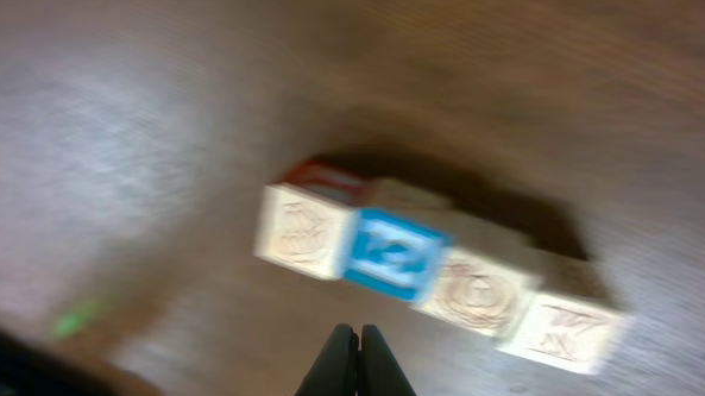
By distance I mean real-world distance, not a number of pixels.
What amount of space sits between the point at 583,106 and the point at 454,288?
0.243 ft

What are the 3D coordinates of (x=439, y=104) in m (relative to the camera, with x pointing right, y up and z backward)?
(0.031, 0.034, -0.138)

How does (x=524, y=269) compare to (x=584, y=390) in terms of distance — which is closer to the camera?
(x=524, y=269)

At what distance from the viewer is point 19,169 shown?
203 mm

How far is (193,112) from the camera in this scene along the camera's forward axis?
16.4 centimetres

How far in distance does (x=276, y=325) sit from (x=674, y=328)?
17.4cm

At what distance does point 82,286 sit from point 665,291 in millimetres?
291

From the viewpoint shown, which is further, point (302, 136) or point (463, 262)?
point (302, 136)

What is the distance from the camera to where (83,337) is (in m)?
0.247

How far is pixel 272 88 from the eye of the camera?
0.152m

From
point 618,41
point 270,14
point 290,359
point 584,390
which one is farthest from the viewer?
point 290,359

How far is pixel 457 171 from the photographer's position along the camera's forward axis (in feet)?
0.479

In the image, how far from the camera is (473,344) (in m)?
0.174

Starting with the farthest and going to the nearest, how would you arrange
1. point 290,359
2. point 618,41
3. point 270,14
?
point 290,359 → point 270,14 → point 618,41

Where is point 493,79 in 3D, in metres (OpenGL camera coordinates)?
(0.048, 0.040, -0.131)

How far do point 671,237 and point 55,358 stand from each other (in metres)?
0.359

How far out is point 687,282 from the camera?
0.140m

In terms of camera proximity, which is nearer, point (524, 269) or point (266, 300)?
point (524, 269)

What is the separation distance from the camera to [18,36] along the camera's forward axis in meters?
0.172

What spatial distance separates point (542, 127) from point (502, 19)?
39 mm

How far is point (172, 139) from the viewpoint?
6.78 inches

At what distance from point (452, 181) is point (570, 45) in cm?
5.8

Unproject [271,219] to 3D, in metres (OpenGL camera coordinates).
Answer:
(-0.028, -0.008, -0.136)
